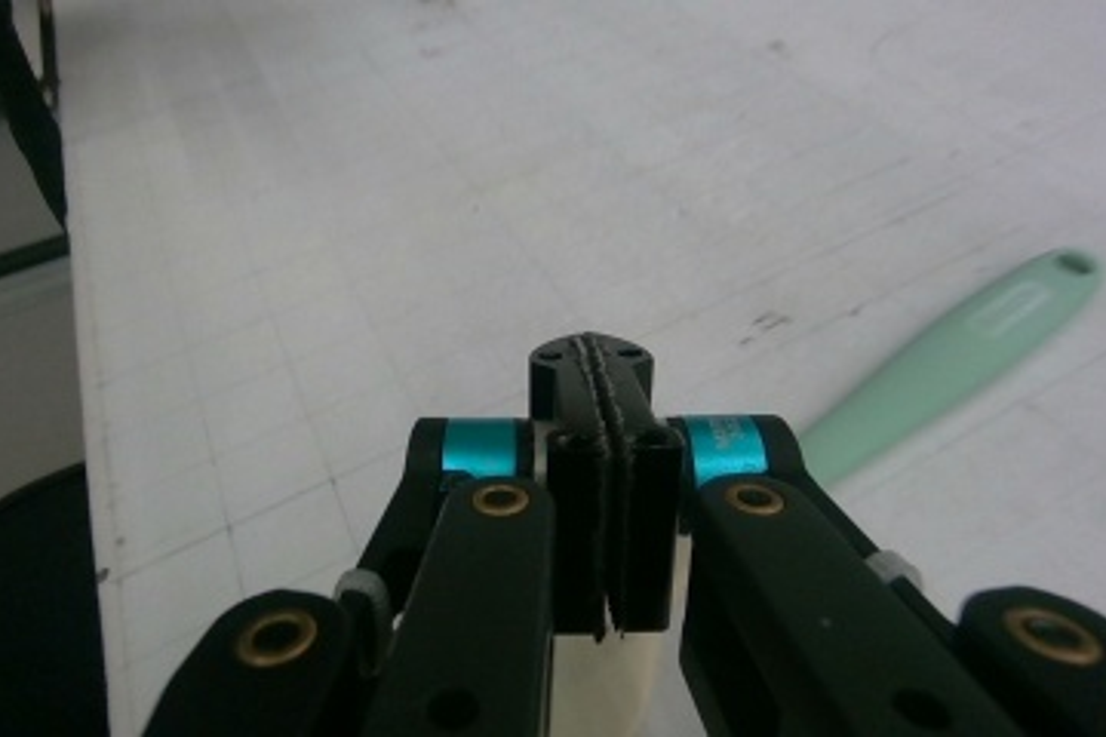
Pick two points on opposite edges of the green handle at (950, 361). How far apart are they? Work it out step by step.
True size ≈ 1.9 cm
Edge pixels: (928, 327), (972, 393)
Size in pixels = √((972 − 928)² + (393 − 327)²) = 79 px
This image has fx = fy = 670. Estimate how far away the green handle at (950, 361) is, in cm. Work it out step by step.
Distance = focal length × true size ÷ size in pixels = 670 × 1.9 ÷ 79 = 16.1 cm
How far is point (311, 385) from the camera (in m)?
0.17
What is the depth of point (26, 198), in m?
1.48
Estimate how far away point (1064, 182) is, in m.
0.19
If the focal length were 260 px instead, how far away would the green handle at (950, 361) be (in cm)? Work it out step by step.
Distance = focal length × true size ÷ size in pixels = 260 × 1.9 ÷ 79 = 6.3 cm
